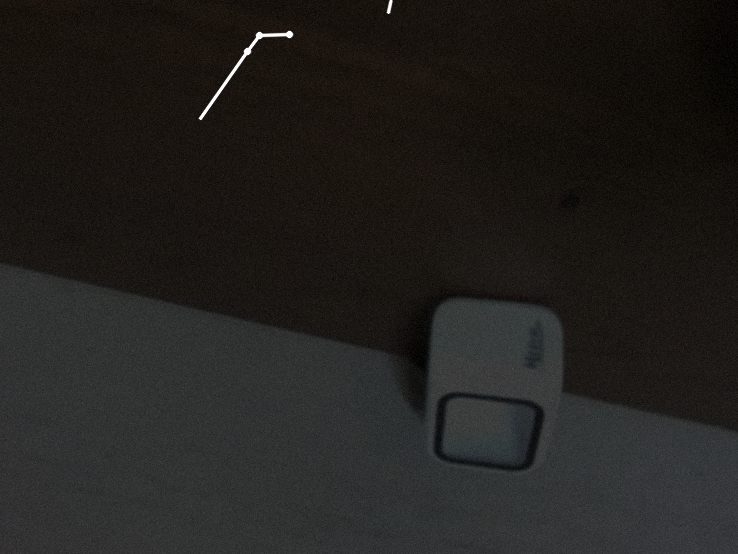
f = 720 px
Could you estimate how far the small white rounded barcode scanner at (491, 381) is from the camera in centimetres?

46.7 centimeters.

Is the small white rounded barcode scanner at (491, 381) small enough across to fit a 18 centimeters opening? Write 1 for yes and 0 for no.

1

